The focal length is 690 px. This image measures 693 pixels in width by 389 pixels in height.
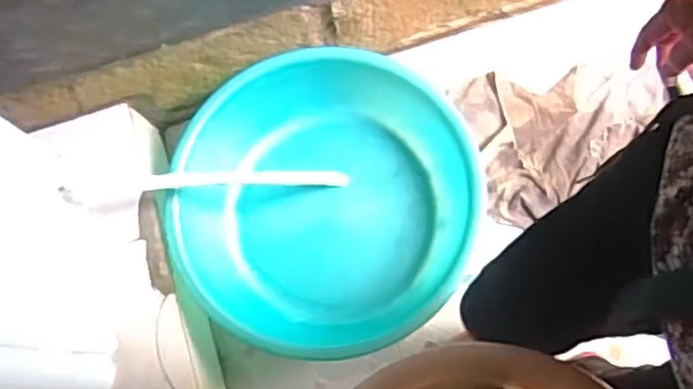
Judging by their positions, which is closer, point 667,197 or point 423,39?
point 667,197

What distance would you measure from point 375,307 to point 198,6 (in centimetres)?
58.3

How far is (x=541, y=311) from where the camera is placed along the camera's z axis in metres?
0.700

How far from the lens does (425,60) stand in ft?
4.291

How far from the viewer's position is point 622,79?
1247mm

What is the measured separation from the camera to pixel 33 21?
930 mm

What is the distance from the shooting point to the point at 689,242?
1.384ft

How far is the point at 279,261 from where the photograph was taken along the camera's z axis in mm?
1269

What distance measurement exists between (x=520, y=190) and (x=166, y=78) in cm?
65.8

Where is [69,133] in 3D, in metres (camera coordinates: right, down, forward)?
(-0.465, -0.104, 1.185)

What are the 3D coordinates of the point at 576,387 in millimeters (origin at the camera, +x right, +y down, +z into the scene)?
(202, 169, 602)

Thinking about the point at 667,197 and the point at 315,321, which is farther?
the point at 315,321

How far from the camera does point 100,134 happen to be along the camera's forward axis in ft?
4.001

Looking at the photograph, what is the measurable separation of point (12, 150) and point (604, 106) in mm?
984

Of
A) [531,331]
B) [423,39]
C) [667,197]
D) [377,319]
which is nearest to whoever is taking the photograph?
[667,197]

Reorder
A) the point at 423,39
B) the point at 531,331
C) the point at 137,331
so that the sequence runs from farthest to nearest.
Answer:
the point at 423,39 > the point at 137,331 > the point at 531,331

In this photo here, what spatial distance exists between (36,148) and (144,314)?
0.299 meters

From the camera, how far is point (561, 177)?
48.71 inches

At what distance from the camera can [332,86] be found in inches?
49.36

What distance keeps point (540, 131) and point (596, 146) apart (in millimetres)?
105

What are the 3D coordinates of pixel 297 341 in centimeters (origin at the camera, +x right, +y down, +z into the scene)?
(-7.4, 22.6, 108.2)

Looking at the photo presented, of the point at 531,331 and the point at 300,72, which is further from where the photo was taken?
the point at 300,72

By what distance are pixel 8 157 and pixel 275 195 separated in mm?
469
